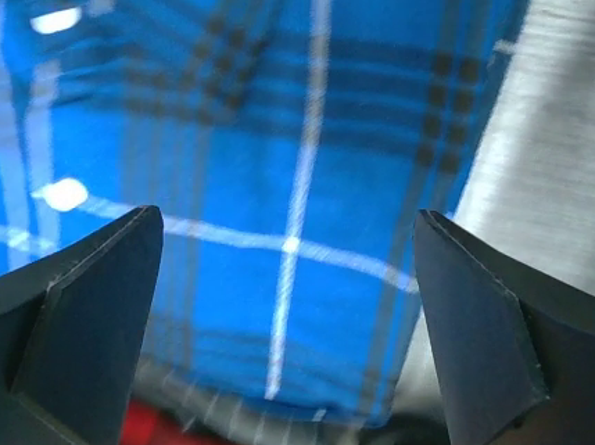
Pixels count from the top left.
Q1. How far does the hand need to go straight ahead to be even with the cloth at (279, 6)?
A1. Roughly 66 mm.

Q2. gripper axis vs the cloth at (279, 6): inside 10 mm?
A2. no

